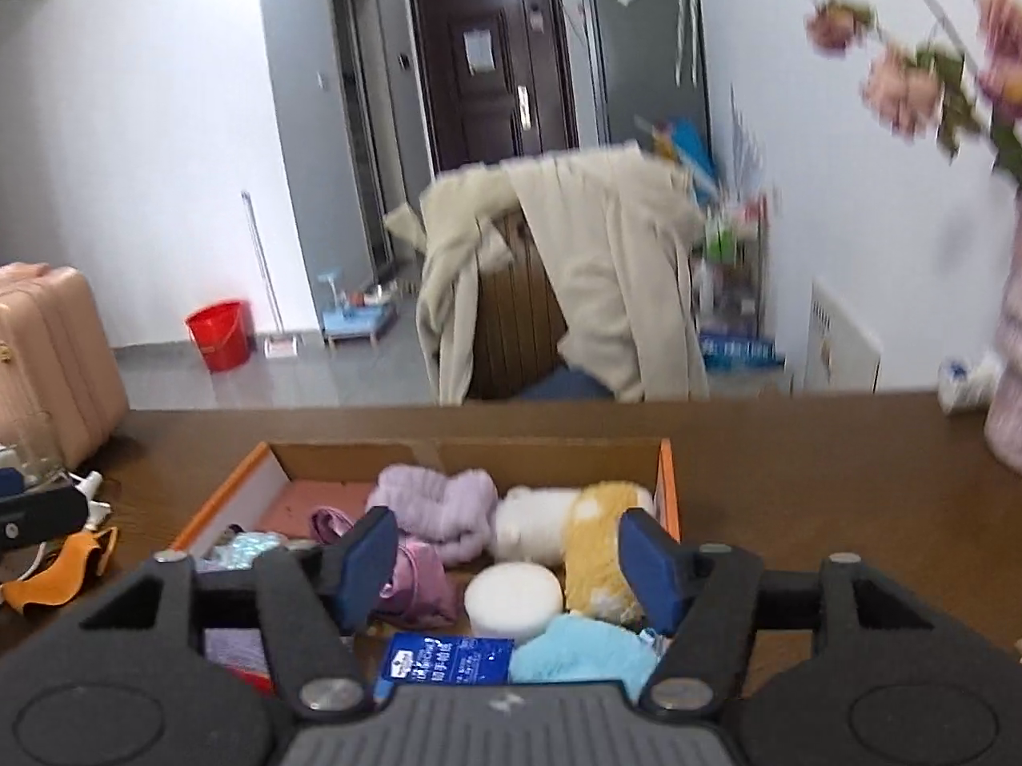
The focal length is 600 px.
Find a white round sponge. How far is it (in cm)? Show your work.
Position in the image: (512, 595)
Edges: (464, 603), (563, 603)
Size in pixels = 563 - 464 = 99 px
Real size ~ 6.0 cm
Distance from the camera = focal length * real size / size in pixels = 600 * 6.0 / 99 = 36.4 cm
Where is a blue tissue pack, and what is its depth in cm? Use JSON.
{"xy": [448, 663], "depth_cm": 30.8}
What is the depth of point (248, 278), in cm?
286.1
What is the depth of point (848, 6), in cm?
43.7
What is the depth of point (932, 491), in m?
0.40
